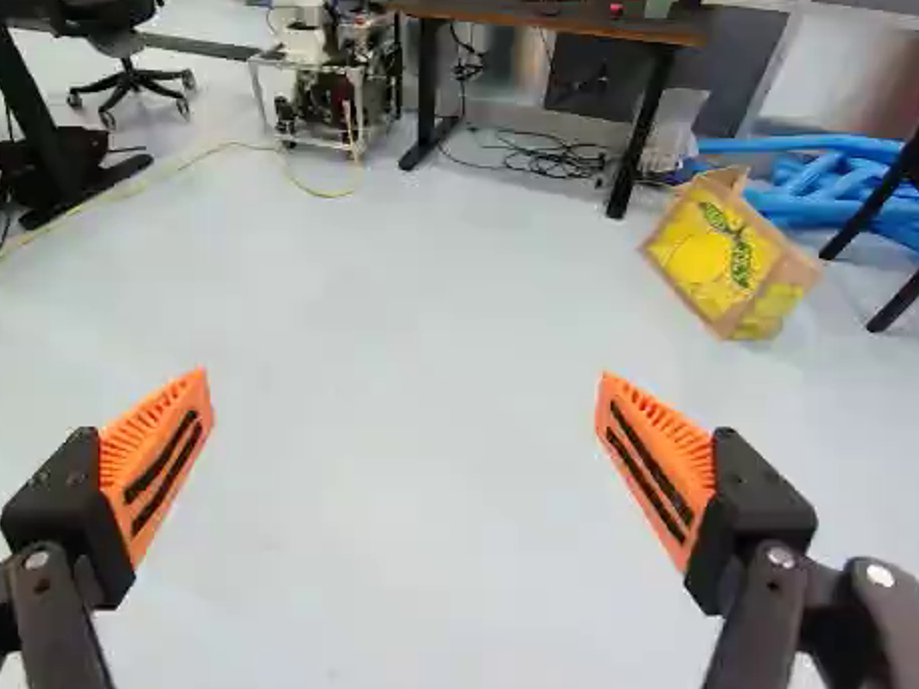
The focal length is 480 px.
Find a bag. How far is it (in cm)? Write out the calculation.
Pixel: (731, 259)
Opposite edges: (676, 194), (786, 316)
Apparent size = √((786 - 676)² + (316 - 194)²) = 164 px
Real size ≈ 45.3 cm
Distance from the camera = focal length · real size / apparent size = 480 · 45.3 / 164 = 132.6 cm
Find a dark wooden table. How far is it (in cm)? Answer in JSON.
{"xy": [519, 5], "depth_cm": 160.4}
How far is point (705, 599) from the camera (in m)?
0.117
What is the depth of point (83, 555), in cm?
11.1
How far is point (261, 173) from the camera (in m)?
2.029
